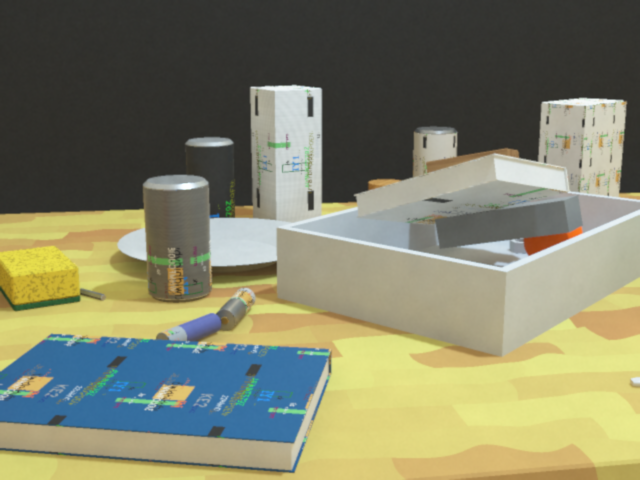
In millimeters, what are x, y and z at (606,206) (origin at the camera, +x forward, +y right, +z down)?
(1030, 344, -40)

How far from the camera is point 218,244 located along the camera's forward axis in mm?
1098

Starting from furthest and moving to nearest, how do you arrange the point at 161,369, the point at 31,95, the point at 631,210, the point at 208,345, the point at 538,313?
the point at 31,95
the point at 631,210
the point at 538,313
the point at 208,345
the point at 161,369

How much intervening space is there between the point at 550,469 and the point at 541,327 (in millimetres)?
252

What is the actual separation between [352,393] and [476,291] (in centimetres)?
15.2

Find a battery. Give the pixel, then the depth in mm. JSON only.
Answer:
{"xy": [193, 329], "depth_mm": 755}

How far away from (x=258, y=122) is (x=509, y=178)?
0.473m

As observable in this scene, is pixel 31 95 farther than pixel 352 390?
Yes

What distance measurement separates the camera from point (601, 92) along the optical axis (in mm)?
1528

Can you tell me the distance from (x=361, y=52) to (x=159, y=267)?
0.709 m

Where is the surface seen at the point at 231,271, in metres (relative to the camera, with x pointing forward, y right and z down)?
(0.981, -0.101, 0.036)

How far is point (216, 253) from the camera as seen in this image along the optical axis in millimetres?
1053

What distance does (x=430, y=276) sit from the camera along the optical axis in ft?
2.497

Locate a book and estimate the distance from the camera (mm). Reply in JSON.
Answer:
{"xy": [164, 401], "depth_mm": 591}

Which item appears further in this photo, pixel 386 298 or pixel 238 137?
pixel 238 137

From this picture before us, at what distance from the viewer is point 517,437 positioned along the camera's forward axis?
0.584m

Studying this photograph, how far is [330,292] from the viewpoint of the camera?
84.2cm

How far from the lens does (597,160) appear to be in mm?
1102

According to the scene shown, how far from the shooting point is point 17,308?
848mm
